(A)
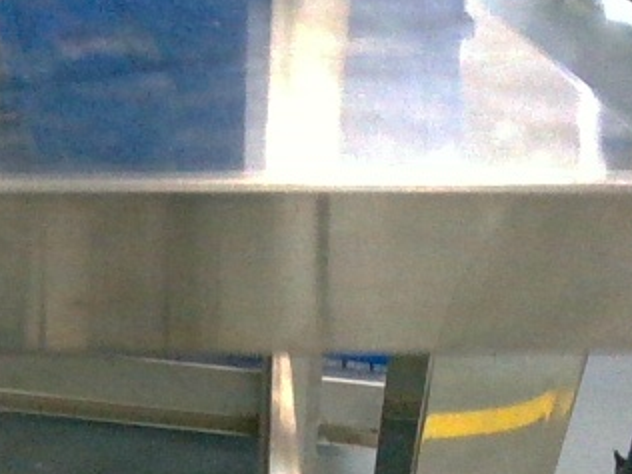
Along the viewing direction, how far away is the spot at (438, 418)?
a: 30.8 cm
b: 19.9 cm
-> b
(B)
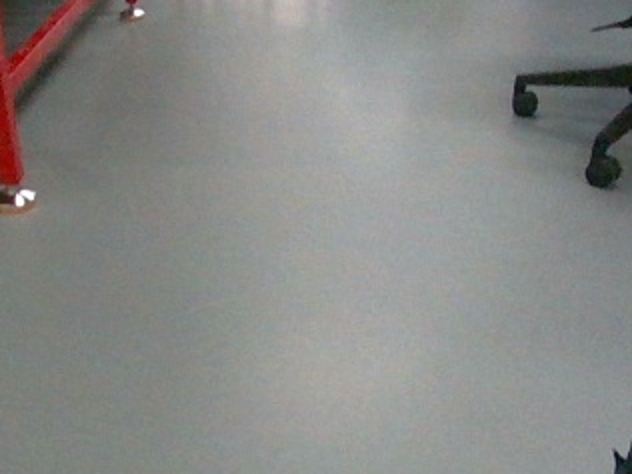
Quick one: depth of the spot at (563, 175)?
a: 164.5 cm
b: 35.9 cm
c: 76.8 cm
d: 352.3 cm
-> a
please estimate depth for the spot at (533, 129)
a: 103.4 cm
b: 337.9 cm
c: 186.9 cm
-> c
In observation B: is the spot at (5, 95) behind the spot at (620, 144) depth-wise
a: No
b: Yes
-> a
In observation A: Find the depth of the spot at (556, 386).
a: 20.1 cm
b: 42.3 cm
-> a
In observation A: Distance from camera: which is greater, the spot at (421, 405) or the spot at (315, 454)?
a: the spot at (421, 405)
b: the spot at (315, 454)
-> b
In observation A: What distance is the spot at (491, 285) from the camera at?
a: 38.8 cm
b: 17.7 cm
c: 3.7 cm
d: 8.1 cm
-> b
